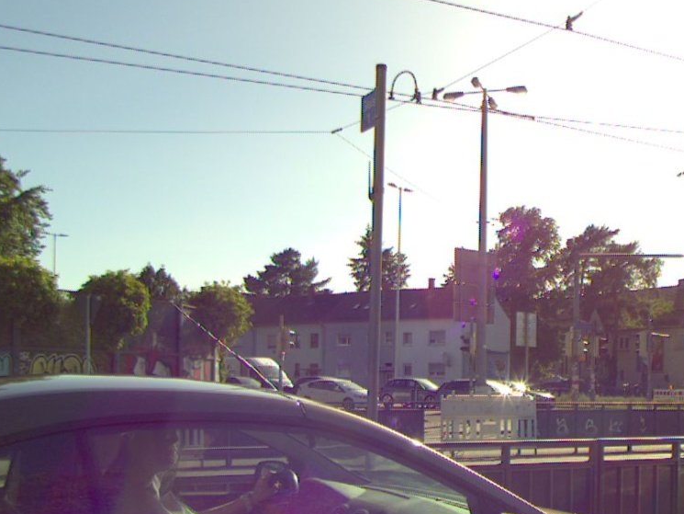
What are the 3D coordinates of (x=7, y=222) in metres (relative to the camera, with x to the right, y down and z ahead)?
(-17.14, -1.51, 49.15)

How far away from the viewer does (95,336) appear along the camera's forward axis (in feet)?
82.3

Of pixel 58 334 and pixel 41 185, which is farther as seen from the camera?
pixel 41 185

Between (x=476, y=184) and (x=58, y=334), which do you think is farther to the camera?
(x=476, y=184)

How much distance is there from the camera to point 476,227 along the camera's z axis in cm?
3487

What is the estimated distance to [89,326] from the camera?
25.0m

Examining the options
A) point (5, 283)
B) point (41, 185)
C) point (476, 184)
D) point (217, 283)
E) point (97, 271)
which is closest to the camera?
point (5, 283)

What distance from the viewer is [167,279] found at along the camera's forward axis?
38.6m

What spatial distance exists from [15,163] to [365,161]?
51.8 meters

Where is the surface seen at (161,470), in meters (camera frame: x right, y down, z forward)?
(-0.64, 0.73, 3.24)

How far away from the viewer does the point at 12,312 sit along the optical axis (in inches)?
895

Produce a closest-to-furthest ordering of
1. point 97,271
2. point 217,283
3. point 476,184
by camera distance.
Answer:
1. point 97,271
2. point 217,283
3. point 476,184

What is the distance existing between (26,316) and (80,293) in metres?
2.47

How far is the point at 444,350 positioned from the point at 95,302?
55.2 m

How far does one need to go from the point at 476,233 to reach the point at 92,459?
32.4m

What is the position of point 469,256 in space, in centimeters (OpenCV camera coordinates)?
(498, -3, 3501)

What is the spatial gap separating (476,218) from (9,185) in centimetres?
2708

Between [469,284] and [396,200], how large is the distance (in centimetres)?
1993

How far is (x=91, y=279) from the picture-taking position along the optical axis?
24.9 m

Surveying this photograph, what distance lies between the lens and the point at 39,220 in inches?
2094

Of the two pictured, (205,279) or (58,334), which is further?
(205,279)

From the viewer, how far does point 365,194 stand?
5.19 metres

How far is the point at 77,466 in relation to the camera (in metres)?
2.98
